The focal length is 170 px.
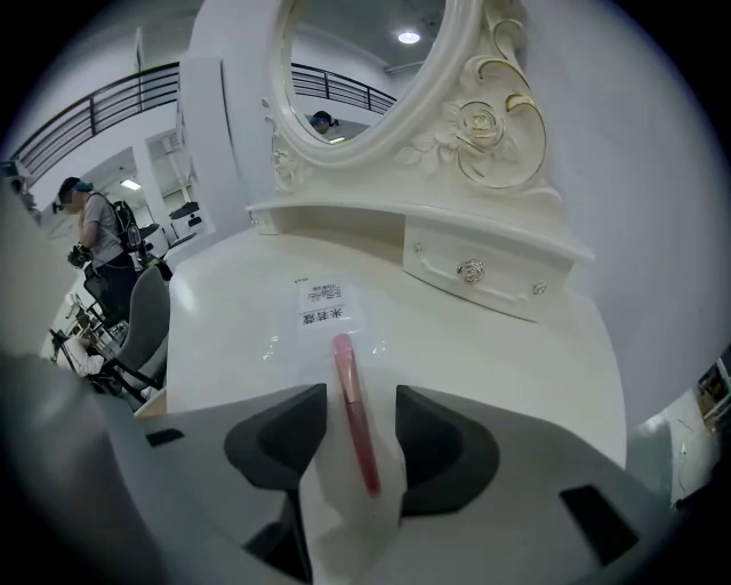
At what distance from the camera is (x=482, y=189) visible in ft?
0.588

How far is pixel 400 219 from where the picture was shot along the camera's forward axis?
10.46 inches

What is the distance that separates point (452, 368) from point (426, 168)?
27.5cm

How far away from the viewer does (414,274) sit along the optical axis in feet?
0.685

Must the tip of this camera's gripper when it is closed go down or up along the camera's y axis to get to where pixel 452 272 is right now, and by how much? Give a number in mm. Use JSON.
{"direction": "up", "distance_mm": 82}

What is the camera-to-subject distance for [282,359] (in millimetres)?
132

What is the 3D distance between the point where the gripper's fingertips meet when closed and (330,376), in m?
0.020

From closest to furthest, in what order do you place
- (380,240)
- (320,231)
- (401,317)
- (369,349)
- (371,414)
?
(371,414) → (369,349) → (401,317) → (380,240) → (320,231)

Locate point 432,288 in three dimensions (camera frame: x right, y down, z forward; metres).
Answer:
(0.081, -0.015, 0.191)

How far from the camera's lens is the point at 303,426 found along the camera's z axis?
0.237 feet

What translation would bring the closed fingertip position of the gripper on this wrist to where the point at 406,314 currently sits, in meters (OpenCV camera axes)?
(0.049, -0.040, 0.056)

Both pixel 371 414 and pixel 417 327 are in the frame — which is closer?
pixel 371 414

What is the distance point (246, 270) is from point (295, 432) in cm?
31.0

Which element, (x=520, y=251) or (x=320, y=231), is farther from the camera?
(x=320, y=231)

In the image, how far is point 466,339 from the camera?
133 mm

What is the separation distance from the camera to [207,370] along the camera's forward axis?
12.4 cm

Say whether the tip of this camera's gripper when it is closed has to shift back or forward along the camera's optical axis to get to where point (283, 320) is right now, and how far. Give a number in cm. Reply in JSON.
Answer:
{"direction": "forward", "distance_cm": 5.9}

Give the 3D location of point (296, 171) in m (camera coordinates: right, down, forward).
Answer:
(-0.182, -0.360, 0.397)

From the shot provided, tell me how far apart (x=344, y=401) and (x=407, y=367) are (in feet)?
0.167

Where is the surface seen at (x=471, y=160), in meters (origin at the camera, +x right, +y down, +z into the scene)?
(0.144, -0.186, 0.168)

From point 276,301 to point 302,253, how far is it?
0.146 meters

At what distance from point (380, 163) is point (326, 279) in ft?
0.756

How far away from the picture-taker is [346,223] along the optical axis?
0.365 metres

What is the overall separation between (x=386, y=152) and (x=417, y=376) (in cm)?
32.5

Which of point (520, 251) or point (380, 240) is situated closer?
point (520, 251)

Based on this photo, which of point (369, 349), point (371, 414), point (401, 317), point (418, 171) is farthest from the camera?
point (418, 171)

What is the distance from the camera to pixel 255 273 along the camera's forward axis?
0.267 meters
